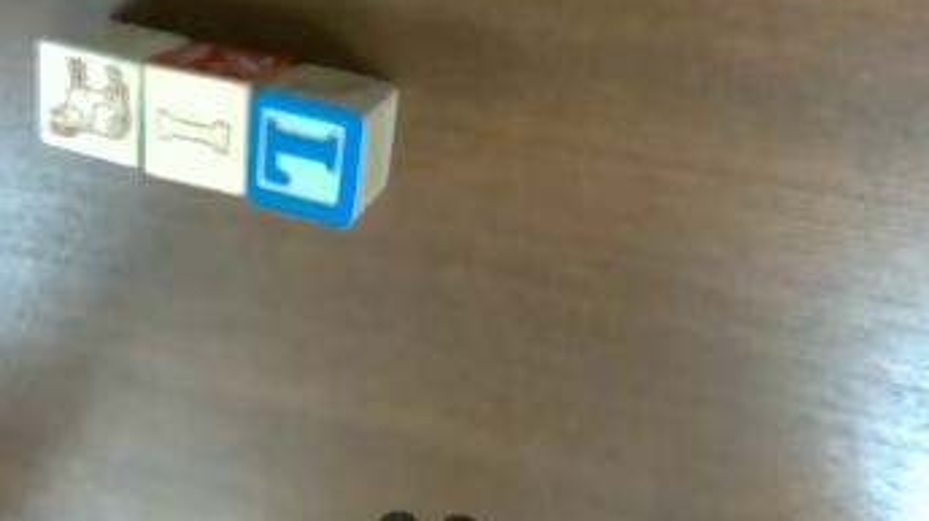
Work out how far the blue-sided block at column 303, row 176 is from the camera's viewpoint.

About 22.1 centimeters.

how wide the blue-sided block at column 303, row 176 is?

Just about 2.9 centimeters.

